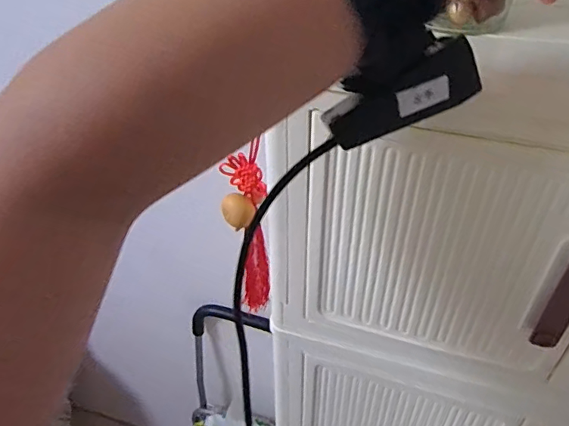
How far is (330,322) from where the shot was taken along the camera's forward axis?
0.41m

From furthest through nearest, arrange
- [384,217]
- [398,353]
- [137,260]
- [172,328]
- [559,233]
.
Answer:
[172,328], [137,260], [398,353], [384,217], [559,233]

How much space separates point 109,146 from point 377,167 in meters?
0.18

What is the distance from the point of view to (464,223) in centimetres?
30.0

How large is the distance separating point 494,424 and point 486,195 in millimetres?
249

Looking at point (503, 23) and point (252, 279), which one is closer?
point (503, 23)

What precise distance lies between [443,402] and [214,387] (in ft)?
2.27

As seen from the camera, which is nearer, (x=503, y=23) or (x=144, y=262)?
(x=503, y=23)

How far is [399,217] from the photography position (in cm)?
31.6

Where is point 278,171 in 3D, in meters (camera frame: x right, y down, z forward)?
(-0.004, -0.029, 0.331)

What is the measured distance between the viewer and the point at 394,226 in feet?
1.06

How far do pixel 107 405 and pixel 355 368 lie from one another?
113.9 cm

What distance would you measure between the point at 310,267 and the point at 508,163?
6.59 inches

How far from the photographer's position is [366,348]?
1.356 feet

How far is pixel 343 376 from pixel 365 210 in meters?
0.21

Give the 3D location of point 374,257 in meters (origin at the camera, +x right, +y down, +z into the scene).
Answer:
(0.065, 0.033, 0.346)

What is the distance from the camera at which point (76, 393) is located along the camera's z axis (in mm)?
1273

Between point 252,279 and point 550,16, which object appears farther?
point 252,279

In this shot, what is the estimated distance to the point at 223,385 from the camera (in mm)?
1030

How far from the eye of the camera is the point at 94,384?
130.3 centimetres

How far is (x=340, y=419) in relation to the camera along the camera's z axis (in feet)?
1.64

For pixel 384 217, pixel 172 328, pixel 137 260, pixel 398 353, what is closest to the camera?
pixel 384 217

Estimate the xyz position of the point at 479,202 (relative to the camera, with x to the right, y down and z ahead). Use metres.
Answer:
(0.118, -0.007, 0.288)
